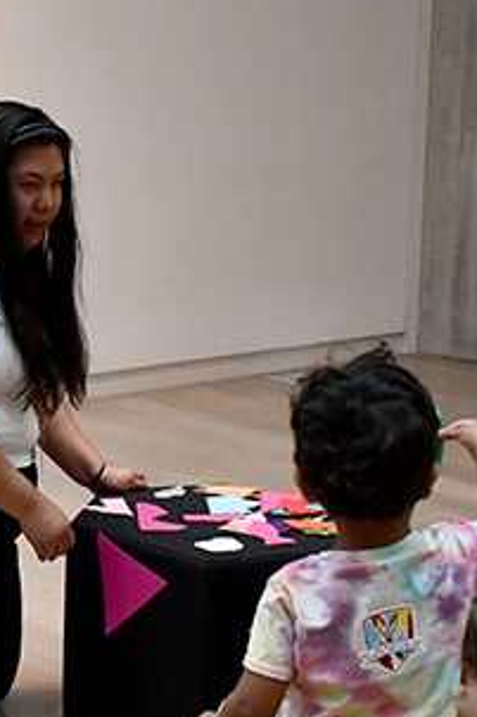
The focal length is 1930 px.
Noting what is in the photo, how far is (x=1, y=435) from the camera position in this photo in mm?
3133

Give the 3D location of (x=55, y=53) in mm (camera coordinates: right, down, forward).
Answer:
(-534, -889, 5720)

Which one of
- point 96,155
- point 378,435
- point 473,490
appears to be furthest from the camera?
point 96,155

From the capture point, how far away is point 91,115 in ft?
19.2

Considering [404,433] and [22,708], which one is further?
[22,708]

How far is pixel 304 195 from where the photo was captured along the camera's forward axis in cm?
654

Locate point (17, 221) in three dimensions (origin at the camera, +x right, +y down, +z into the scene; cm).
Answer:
(-35, -21, 306)

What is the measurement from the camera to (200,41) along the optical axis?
6.08 meters

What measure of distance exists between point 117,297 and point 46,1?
0.93 metres

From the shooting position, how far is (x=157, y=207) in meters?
6.09

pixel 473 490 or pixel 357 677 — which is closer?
pixel 357 677

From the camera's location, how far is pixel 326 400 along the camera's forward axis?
6.21 ft

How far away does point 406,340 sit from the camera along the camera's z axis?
700 cm

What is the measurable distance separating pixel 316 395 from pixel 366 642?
0.25 meters

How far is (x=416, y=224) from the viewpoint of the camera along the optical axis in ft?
22.8

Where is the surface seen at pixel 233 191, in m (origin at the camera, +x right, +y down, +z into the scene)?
(-0.02, -0.54, 6.30)

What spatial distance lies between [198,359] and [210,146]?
2.25 feet

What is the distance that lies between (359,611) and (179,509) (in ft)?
4.64

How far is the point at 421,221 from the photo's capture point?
6.94 metres

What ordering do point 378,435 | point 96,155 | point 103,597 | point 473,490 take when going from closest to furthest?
point 378,435 → point 103,597 → point 473,490 → point 96,155

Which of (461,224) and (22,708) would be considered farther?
(461,224)

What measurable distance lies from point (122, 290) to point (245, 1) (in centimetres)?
100

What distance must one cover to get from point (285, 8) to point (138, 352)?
1213mm
